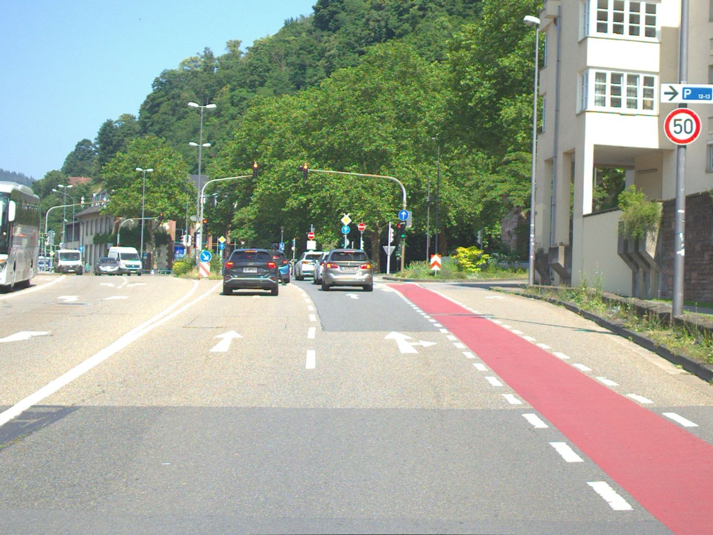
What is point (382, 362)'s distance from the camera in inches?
776

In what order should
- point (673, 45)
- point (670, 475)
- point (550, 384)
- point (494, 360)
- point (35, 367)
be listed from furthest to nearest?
1. point (673, 45)
2. point (494, 360)
3. point (35, 367)
4. point (550, 384)
5. point (670, 475)

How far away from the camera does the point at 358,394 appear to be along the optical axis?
15.7 meters

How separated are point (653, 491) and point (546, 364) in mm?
9823

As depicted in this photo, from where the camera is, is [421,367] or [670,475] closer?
[670,475]

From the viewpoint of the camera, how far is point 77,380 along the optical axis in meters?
16.8

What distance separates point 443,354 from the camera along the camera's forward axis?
68.9 feet

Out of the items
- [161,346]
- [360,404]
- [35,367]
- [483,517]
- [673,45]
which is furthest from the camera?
[673,45]

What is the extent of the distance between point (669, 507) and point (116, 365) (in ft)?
36.3

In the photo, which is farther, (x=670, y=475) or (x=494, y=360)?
(x=494, y=360)

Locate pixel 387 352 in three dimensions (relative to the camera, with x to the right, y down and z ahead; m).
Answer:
(0.43, 1.19, 21.51)

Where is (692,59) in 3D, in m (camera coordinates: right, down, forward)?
(12.41, -7.61, 56.22)

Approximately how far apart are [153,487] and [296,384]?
6977 mm

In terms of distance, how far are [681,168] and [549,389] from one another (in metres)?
41.9

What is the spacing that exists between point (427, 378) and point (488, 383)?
0.72 m

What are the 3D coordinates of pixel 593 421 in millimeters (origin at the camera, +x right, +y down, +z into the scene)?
(2058, 1324, 13224)

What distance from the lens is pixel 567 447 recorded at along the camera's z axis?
11.6 m

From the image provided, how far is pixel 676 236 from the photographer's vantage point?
45.1 metres

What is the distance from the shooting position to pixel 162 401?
14.7 meters

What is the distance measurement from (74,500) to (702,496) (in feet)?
12.4

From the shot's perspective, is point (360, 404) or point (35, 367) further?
point (35, 367)

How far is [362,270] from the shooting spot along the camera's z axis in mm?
54470

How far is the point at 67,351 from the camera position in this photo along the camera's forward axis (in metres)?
21.1
